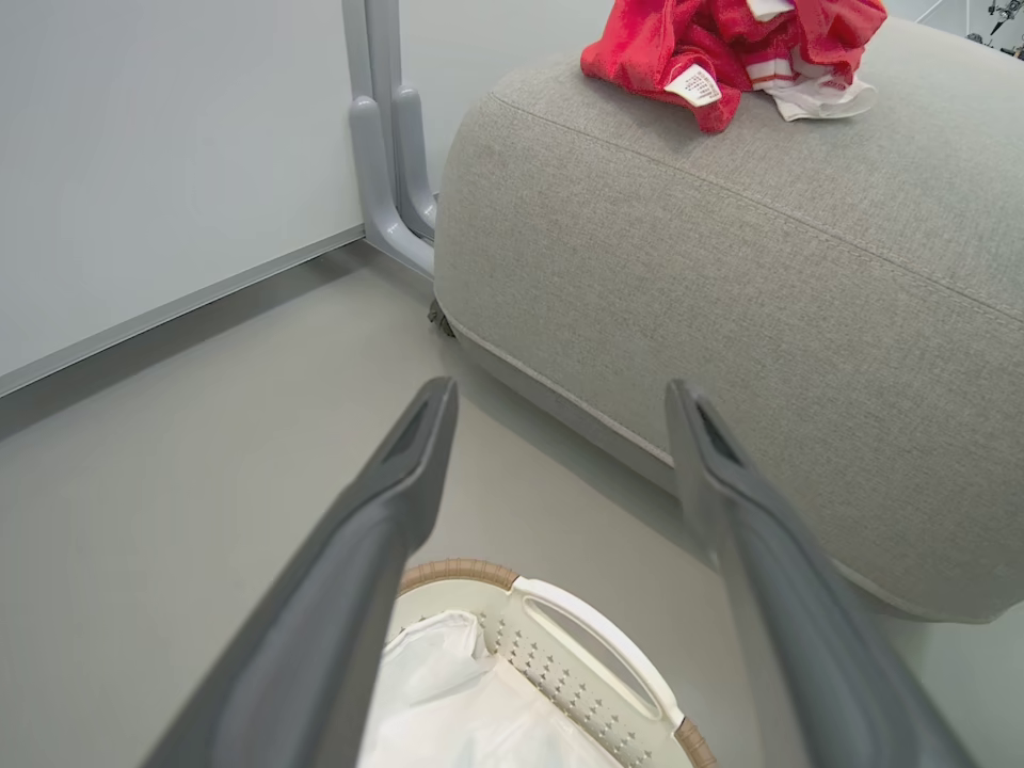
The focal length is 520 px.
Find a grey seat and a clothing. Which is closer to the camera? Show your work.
Grey seat: at (884, 270), depth ~ 31.4 cm
Clothing: at (795, 51), depth ~ 37.8 cm
Compare the depths: 31.4 < 37.8
Closer to the camera: grey seat
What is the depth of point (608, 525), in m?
0.543
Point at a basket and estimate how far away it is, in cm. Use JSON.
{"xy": [628, 716], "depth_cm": 31.9}
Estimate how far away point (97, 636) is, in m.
0.400
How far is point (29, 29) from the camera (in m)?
0.366
